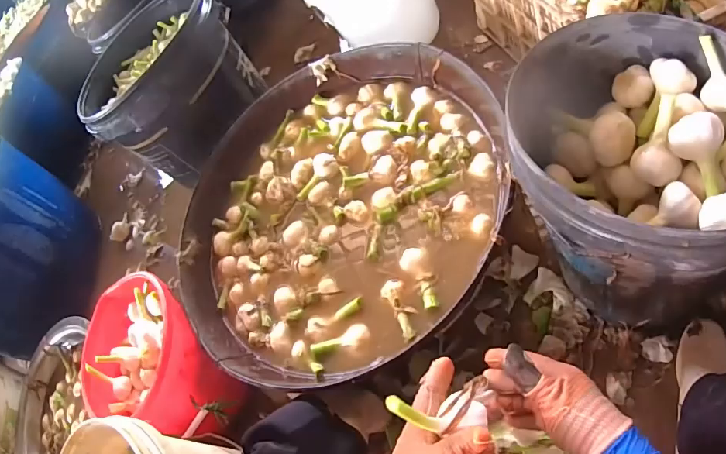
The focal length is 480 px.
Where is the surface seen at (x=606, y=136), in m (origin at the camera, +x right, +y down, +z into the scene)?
(0.264, -0.106, 0.478)

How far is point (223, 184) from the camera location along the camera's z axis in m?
0.94

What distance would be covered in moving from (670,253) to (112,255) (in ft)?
4.68

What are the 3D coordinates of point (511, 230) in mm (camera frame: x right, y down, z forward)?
(235, 5, 738)

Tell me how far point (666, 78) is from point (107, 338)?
1013mm

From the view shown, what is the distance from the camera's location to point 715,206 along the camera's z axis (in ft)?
1.28

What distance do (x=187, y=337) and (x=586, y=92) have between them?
0.69 metres

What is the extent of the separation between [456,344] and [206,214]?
538 mm

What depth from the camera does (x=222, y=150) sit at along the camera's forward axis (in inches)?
36.65

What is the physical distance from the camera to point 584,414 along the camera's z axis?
346mm

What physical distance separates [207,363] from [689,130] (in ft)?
2.57

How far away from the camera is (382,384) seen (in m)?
0.75

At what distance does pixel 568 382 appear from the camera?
0.37m

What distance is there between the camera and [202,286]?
84.3 centimetres

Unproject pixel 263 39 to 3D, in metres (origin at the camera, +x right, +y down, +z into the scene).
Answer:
(-0.343, -0.595, 1.450)

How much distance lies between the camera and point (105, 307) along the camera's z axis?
823mm

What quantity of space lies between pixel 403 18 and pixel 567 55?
0.47m

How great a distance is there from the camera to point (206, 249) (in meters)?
0.89
